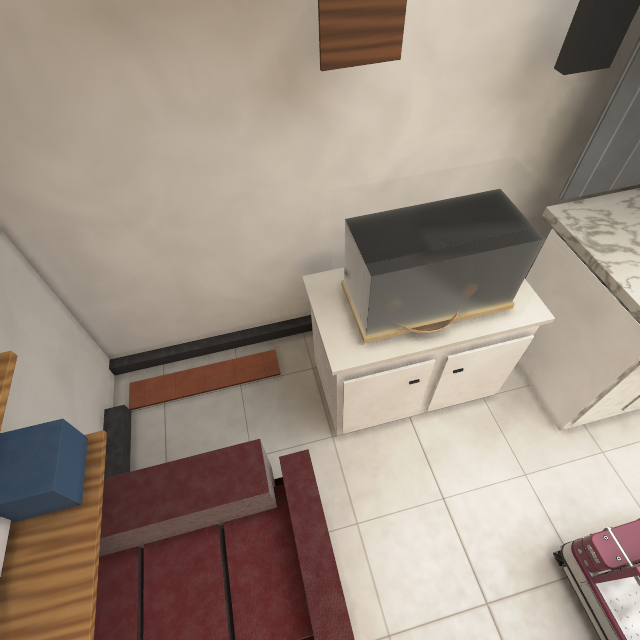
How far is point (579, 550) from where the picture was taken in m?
1.659

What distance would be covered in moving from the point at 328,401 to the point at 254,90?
1552 millimetres

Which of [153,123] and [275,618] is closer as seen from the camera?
[275,618]

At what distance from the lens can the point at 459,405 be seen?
2.357 meters

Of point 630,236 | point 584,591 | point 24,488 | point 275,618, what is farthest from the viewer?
point 630,236

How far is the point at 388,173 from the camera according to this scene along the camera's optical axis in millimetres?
1985

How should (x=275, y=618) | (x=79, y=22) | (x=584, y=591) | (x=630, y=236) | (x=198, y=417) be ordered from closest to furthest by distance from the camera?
(x=79, y=22) < (x=275, y=618) < (x=584, y=591) < (x=630, y=236) < (x=198, y=417)

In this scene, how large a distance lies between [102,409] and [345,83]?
2042mm

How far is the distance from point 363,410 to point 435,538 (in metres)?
0.681

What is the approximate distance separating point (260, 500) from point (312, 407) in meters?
0.922

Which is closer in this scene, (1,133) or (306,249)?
(1,133)

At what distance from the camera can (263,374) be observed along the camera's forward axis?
250.2cm

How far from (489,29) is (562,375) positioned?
1615 millimetres

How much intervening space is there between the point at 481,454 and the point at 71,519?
1864 mm

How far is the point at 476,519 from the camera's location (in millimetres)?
1996

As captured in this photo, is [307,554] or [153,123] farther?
[153,123]

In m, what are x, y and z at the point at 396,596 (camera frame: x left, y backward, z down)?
(-0.338, -1.821, 1.221)

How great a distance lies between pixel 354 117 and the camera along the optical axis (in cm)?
172.4

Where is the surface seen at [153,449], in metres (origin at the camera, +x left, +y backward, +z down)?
(0.914, -2.263, 0.711)

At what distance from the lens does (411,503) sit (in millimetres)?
2050

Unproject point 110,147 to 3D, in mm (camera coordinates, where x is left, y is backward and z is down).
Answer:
(800, -1574, -658)

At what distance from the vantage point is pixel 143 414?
7.846 ft

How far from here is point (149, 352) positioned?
255.5 centimetres
